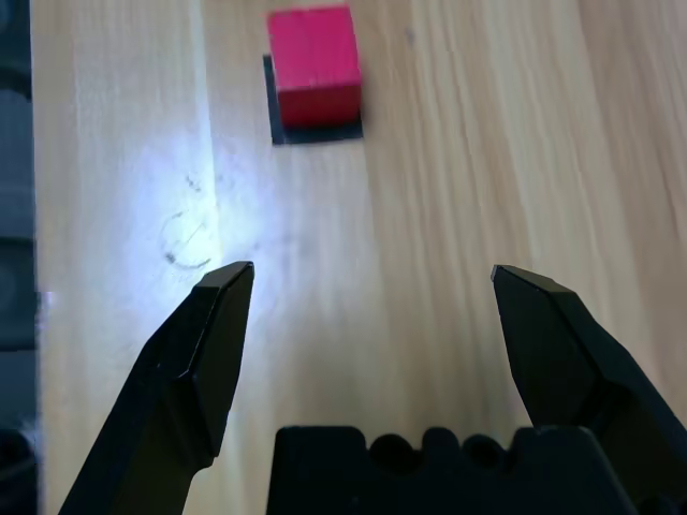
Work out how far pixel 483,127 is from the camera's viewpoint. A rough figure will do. 0.24m.
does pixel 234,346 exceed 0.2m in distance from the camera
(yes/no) No.
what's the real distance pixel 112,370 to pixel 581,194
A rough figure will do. 0.26m.
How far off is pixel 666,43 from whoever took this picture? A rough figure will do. 0.25m.
